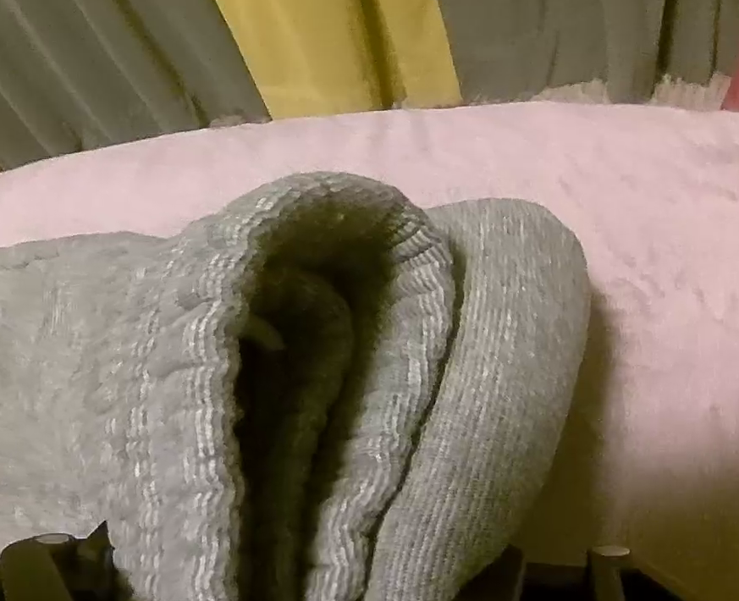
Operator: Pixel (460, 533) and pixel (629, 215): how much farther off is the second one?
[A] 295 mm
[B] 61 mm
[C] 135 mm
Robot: [C]
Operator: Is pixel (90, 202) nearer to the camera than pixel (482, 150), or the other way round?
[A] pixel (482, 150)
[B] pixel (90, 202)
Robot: [A]
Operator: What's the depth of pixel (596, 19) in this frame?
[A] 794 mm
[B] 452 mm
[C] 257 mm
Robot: [A]
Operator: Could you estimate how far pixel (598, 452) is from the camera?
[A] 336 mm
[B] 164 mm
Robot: [B]
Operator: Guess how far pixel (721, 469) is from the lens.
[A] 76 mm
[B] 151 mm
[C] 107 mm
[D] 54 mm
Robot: [B]
